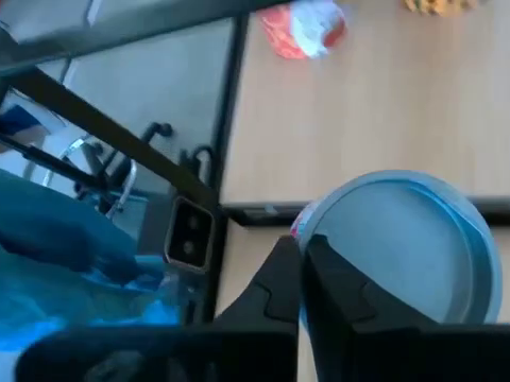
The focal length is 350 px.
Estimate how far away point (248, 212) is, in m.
0.22
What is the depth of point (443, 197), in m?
0.11
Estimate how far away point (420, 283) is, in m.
0.12
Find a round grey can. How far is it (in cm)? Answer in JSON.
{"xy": [398, 222], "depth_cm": 11.7}
